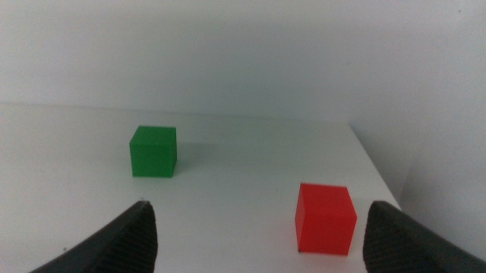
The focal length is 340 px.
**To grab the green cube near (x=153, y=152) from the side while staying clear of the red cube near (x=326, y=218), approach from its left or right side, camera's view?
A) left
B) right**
A

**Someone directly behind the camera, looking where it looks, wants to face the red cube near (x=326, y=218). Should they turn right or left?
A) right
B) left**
A

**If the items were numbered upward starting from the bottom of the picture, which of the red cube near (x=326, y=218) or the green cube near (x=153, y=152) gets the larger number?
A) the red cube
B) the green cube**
B

